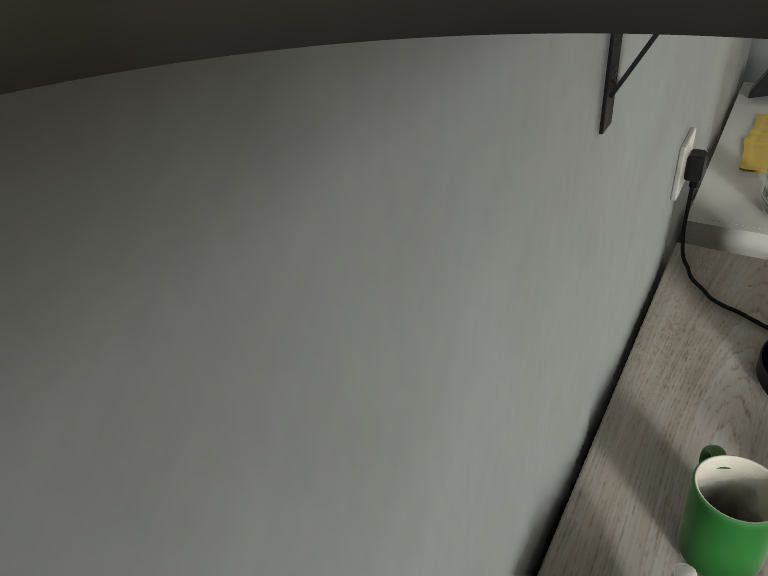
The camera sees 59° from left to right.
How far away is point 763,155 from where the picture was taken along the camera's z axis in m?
1.383

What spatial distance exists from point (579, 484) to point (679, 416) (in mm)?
170

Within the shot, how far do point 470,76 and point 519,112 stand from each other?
6.8cm

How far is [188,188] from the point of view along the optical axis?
5.88 inches

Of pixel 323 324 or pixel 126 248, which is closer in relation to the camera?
pixel 126 248

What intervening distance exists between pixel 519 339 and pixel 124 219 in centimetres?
32.9

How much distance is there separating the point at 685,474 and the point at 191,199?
0.740m

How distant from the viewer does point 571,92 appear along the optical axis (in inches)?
15.74

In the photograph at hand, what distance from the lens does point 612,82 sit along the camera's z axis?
469 millimetres

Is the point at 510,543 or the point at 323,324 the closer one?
the point at 323,324

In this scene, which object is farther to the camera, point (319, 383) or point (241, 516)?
point (319, 383)

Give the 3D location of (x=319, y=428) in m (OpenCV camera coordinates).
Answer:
(-0.022, 0.047, 0.228)

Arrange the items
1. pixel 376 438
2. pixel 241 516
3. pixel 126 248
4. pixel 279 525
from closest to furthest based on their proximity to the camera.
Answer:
pixel 126 248 → pixel 241 516 → pixel 279 525 → pixel 376 438

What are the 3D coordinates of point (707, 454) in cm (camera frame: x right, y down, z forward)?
(32.7, 16.8, 68.6)

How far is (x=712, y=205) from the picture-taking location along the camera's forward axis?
4.052 feet

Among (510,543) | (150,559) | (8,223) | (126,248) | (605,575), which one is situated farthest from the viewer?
(605,575)

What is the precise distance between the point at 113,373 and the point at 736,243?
1232 mm

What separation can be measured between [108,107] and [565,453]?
26.07 inches

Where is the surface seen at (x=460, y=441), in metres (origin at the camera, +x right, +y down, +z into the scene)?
(0.042, 0.084, 0.372)

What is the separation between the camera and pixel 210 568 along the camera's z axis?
0.628 feet

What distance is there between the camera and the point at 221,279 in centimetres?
16.6

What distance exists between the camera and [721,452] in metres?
0.661

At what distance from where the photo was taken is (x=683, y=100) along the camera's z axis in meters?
0.864
